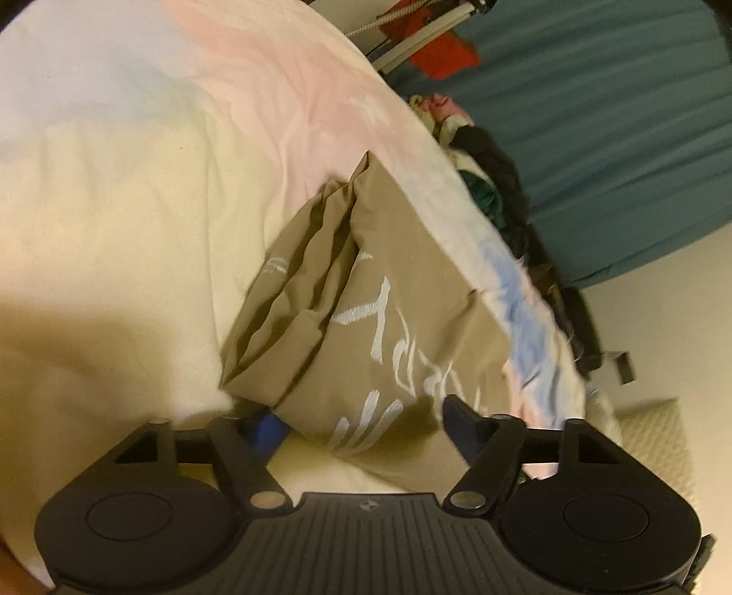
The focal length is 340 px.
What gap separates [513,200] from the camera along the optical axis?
1227mm

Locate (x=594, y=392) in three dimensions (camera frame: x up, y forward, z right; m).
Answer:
(-0.289, 1.079, 0.864)

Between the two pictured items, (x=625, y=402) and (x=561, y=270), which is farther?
(x=561, y=270)

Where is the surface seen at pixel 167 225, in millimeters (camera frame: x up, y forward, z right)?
(39, 123, -86)

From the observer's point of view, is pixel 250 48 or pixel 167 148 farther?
pixel 250 48

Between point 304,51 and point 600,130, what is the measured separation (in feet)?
5.43

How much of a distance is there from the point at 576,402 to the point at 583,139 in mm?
1362

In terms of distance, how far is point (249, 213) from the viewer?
0.570 feet

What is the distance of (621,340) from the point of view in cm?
155.1

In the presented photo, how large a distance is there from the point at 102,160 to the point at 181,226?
2.04 inches

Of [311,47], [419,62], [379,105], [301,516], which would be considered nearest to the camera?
[301,516]

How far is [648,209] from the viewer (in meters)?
1.41

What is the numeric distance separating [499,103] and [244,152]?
5.152 ft

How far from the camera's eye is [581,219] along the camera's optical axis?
1590 millimetres

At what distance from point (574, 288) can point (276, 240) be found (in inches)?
85.04

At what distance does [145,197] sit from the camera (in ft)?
0.39

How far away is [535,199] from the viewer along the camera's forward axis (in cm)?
159.0

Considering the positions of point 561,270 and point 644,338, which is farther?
point 561,270

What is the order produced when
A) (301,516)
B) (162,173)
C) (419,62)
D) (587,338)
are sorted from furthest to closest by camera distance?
(587,338)
(419,62)
(162,173)
(301,516)

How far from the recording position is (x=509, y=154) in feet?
4.78

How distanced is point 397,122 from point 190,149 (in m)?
0.37

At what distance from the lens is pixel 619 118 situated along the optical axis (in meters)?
1.13

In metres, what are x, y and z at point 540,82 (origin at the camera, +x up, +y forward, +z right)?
(1.079, 1.142, 0.788)
